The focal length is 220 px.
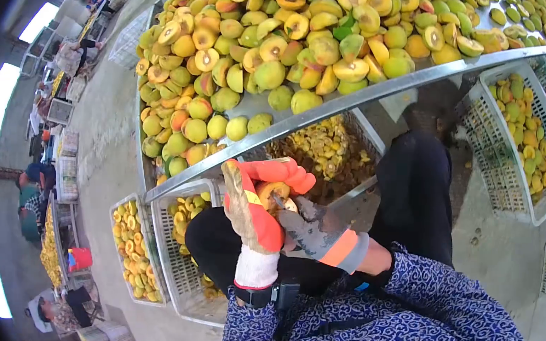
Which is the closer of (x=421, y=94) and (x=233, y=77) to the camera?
(x=233, y=77)

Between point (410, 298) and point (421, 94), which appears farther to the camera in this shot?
point (421, 94)

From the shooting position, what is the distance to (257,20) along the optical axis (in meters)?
0.404

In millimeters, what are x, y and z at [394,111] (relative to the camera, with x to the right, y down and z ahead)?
(463, -237, 726)

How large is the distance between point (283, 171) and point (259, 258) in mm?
121

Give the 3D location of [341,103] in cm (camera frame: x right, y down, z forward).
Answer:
(12.2, -12.5, 37.4)

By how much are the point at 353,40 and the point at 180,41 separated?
0.409 metres

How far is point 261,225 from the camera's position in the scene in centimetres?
26.8

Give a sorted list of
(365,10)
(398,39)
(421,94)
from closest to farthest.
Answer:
1. (365,10)
2. (398,39)
3. (421,94)

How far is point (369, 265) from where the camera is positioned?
26.1 centimetres

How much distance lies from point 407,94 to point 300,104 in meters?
0.585

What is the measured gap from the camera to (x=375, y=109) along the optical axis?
29.98 inches

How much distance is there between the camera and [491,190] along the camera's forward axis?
50.4 centimetres

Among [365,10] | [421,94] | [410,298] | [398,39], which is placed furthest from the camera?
[421,94]

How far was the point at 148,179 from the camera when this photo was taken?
59.9cm

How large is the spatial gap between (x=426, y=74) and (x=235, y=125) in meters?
0.421

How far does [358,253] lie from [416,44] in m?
0.456

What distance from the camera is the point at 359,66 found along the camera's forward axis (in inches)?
13.68

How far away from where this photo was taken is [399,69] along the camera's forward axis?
1.109ft

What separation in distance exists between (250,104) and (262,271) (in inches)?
15.03

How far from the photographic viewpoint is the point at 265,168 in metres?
0.280

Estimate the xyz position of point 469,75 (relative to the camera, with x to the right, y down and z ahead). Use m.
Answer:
(0.822, -0.429, 0.579)

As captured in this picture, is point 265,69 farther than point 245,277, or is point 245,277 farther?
point 265,69
